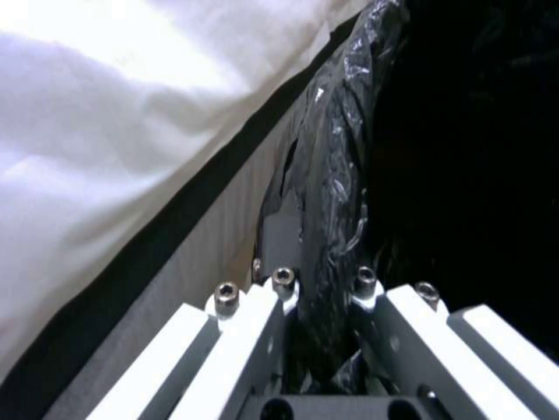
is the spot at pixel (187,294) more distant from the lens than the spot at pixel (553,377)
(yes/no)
yes
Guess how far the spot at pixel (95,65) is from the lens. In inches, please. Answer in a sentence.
The distance from the camera to the spot at pixel (95,65) is 8.0 in.
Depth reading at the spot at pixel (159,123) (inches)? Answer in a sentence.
The spot at pixel (159,123) has a depth from the camera of 10.0 in.
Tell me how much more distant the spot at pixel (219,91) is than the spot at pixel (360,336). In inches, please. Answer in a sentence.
The spot at pixel (219,91) sits deeper in the scene than the spot at pixel (360,336), by 8.5 in.
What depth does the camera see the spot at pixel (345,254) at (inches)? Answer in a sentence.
The camera's distance to the spot at pixel (345,254) comes out to 3.8 in.
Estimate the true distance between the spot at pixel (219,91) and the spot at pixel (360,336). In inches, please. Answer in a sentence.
The segment joining the spot at pixel (219,91) and the spot at pixel (360,336) has a length of 10.6 in.
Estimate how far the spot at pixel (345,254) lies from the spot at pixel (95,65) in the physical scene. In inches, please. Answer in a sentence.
The spot at pixel (95,65) and the spot at pixel (345,254) sit about 8.2 in from each other.
